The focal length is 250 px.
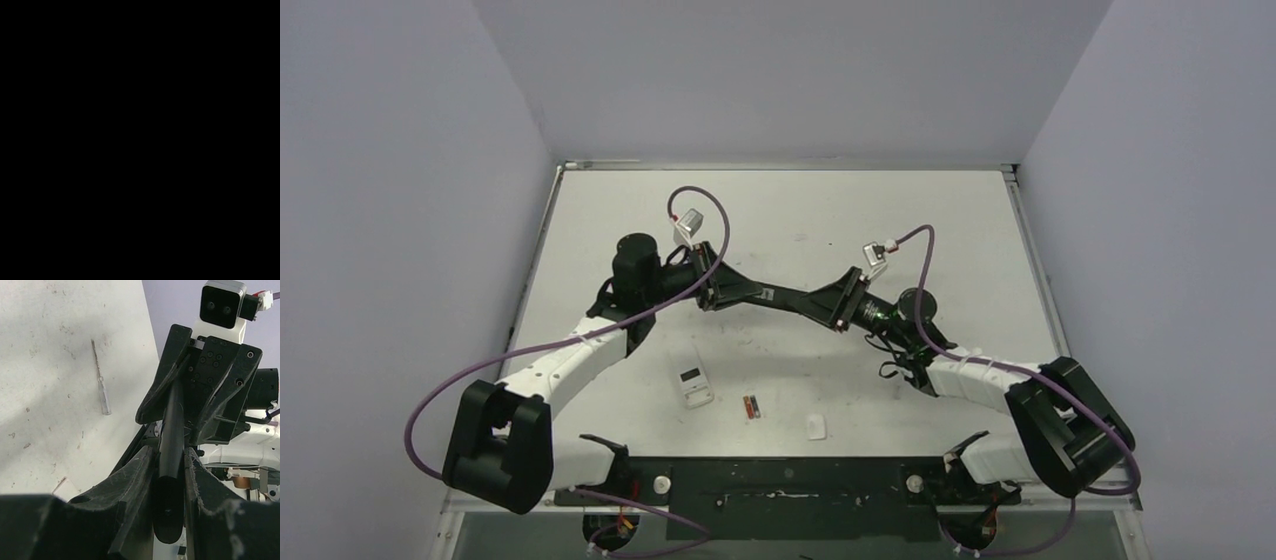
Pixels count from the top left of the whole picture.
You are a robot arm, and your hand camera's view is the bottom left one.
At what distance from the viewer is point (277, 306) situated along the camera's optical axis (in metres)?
0.616

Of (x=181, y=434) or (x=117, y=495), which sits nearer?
(x=117, y=495)

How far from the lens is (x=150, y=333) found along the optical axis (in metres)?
0.699

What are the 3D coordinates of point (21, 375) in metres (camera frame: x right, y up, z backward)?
(-0.142, 0.055, -0.333)

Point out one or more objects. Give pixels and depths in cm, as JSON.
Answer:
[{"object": "remote control", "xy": [171, 456], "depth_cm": 11.8}]

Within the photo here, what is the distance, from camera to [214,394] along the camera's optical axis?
219 millimetres

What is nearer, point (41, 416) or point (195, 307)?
point (41, 416)

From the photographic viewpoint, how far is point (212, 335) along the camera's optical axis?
0.890 feet

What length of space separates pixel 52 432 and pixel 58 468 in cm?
5.3

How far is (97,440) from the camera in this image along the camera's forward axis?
46.8 cm

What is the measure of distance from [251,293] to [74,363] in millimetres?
495

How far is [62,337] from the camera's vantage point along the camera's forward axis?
39.9 centimetres

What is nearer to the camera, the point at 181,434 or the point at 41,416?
the point at 181,434

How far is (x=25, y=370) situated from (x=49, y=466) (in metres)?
0.131

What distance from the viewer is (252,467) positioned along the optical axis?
52.9 cm

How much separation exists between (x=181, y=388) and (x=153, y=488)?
15.3 cm

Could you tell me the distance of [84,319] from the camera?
44.5 centimetres

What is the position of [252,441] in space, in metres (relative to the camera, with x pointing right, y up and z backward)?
(0.198, -0.037, -0.421)
